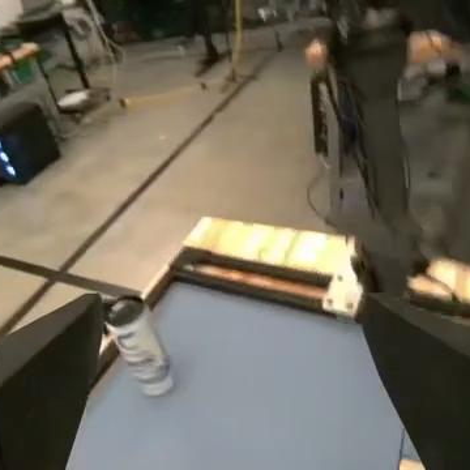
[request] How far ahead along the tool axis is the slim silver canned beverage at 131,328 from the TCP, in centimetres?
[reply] Around 35.6 cm.
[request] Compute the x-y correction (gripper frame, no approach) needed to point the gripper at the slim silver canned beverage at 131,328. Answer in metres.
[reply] 0.090 m to the left, 0.228 m down.
